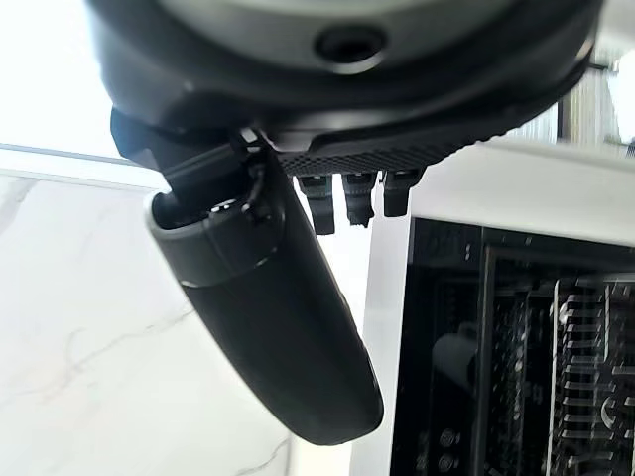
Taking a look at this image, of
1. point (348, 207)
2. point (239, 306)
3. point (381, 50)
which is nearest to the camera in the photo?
point (381, 50)

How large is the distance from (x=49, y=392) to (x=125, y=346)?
0.445 ft

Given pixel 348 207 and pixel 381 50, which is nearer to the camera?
pixel 381 50

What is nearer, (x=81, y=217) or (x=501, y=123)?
(x=501, y=123)

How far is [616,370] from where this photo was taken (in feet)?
1.273

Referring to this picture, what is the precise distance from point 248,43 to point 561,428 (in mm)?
549

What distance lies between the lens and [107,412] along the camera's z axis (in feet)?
1.749

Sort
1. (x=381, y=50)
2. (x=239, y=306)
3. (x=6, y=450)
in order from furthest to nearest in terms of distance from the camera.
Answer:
(x=6, y=450) → (x=239, y=306) → (x=381, y=50)

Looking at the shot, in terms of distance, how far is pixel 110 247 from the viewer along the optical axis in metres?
0.576

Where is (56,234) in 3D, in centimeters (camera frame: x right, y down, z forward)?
(-48.7, -2.6, 56.2)

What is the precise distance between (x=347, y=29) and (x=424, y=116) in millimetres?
21

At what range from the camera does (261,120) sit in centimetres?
5.8

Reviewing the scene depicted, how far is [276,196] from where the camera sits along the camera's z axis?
0.068 meters

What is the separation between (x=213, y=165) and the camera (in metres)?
0.062

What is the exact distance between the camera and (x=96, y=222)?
0.580 m

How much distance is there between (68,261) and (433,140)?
0.692 meters

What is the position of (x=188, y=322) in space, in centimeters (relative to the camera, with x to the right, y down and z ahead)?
(-24.7, 14.3, 57.9)

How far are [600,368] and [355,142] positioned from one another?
1.702 ft

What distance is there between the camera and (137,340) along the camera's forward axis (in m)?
0.560

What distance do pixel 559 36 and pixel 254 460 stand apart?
2.259 feet

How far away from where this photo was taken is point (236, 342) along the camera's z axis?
7.9 cm

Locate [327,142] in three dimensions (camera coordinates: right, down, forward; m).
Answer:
(0.002, -0.022, 0.063)

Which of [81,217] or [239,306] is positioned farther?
[81,217]
